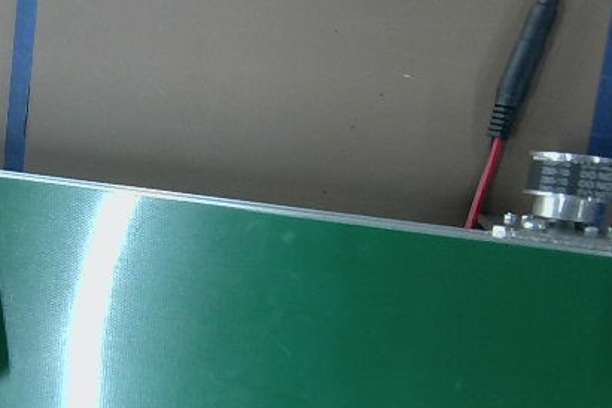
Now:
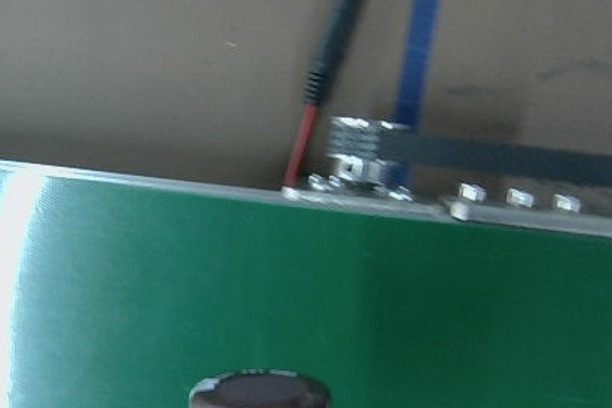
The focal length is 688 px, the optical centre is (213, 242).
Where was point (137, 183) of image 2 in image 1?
[330, 219]
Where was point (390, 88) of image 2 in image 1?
[583, 121]
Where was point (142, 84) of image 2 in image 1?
[312, 117]
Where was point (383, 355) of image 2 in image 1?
[600, 407]
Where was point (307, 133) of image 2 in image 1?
[492, 168]
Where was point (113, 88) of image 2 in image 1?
[282, 122]
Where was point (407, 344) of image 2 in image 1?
out of view
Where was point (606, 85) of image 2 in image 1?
out of view
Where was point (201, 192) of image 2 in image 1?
[399, 229]
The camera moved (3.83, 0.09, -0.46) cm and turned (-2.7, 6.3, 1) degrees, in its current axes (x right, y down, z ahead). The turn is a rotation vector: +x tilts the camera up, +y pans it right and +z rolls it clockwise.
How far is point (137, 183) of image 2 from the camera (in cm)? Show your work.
Same point in image 1: (330, 219)
Lens distortion: small
Corrected for the turn = (330, 219) rotated by (2.7, -6.3, -1) degrees = (253, 186)
Shift in x = 253 - 137 = 116 px
Pixels from centre = 253 - 213 = 40 px
Depth = (focal length * move right - pixels from centre * move ahead) / shift = (688 * 3.83 - 40 * (-0.46)) / 116 = (2635.04 - (-18.4)) / 116 = 2653.44 / 116 = 22.9 cm
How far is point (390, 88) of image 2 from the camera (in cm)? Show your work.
Same point in image 1: (583, 121)
Lens distortion: small
Corrected for the turn = (583, 121) rotated by (2.7, -6.3, -1) degrees = (491, 89)
Shift in x = 491 - 390 = 101 px
Pixels from centre = 491 - 213 = 278 px
Depth = (focal length * move right - pixels from centre * move ahead) / shift = (688 * 3.83 - 278 * (-0.46)) / 101 = (2635.04 - (-127.88)) / 101 = 2762.92 / 101 = 27.4 cm
